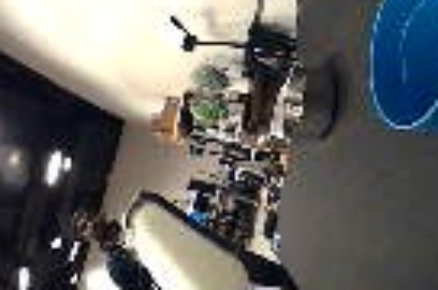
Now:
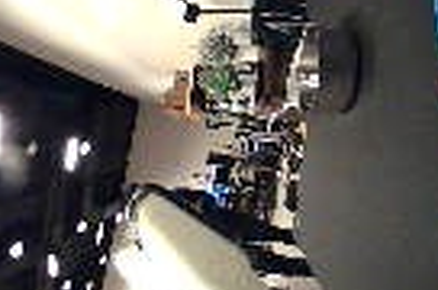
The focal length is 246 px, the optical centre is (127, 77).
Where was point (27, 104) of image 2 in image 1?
[15, 113]
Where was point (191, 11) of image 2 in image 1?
[189, 41]
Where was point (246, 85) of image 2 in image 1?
[233, 114]
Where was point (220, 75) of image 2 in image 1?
[210, 103]
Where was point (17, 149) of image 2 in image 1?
[0, 158]
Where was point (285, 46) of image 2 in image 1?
[272, 81]
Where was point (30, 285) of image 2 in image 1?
out of view
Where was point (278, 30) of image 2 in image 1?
[269, 65]
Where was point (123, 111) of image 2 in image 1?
[109, 131]
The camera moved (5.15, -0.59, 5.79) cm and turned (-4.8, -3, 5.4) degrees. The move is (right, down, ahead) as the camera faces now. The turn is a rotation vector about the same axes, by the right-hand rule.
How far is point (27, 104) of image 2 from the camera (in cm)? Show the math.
Match in image 1: (15, 113)
Lens distortion: too large to triangulate
Estimated depth ≈ 363.7 cm
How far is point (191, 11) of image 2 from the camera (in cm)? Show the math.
Match in image 1: (189, 41)
Lens distortion: small
Without the rotation = (189, 41) rotated by (4.8, 3, -5.4) degrees = (199, 12)
Parallax in x = 199 - 191 = 8 px, too small to triangulate
Estimated depth ≈ 121.9 cm
